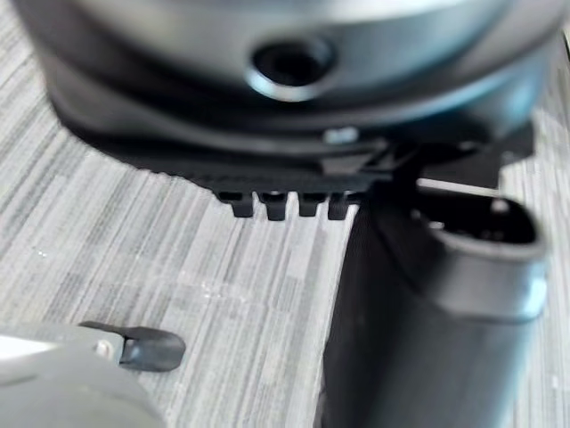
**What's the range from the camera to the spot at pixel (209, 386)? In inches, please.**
21.6

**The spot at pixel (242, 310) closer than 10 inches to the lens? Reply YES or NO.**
NO

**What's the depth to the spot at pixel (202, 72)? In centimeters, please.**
3.9

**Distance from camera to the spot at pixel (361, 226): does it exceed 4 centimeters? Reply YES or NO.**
YES

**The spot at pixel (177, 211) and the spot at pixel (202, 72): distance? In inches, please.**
24.2

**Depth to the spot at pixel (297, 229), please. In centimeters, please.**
69.2

